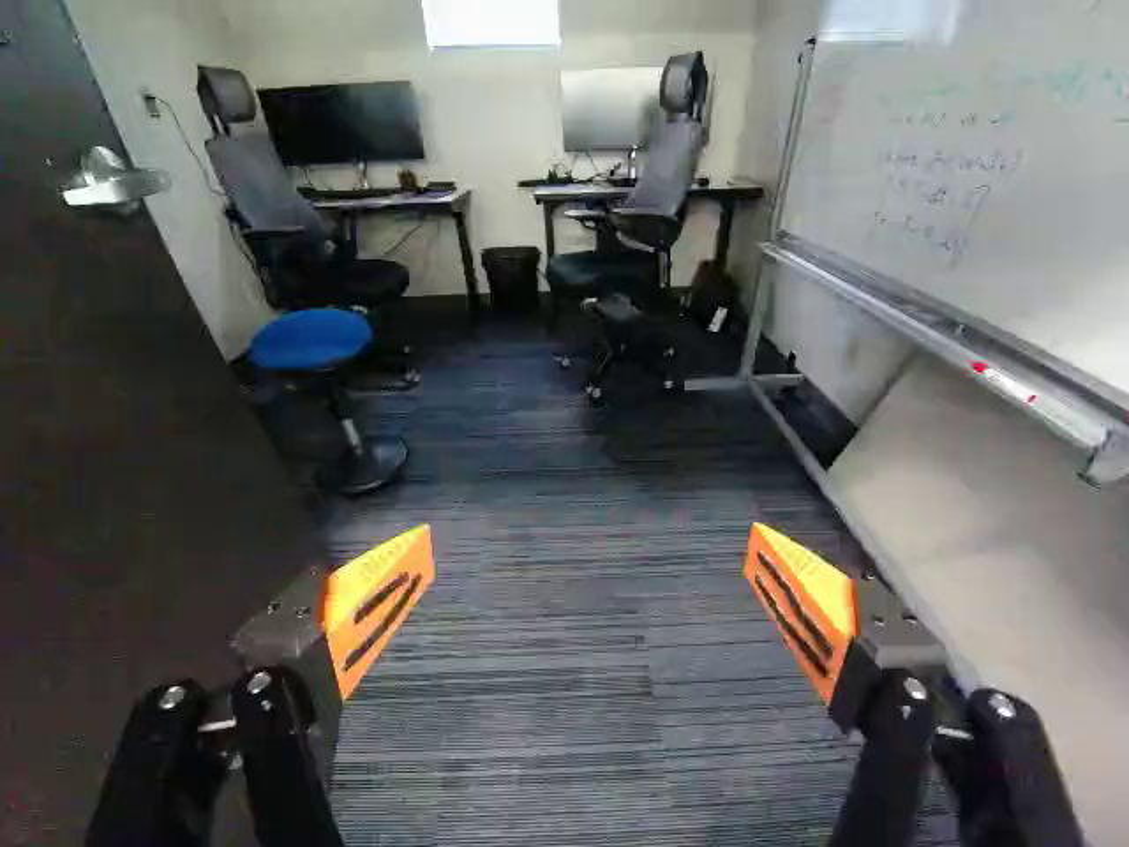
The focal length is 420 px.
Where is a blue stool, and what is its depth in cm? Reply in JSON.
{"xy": [307, 344], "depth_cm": 117.6}
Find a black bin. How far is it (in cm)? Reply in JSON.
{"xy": [512, 265], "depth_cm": 267.5}
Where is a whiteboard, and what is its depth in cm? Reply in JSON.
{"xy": [962, 159], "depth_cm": 77.6}
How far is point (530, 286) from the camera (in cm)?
281.2
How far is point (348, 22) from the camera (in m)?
2.11
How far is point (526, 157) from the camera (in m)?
2.51
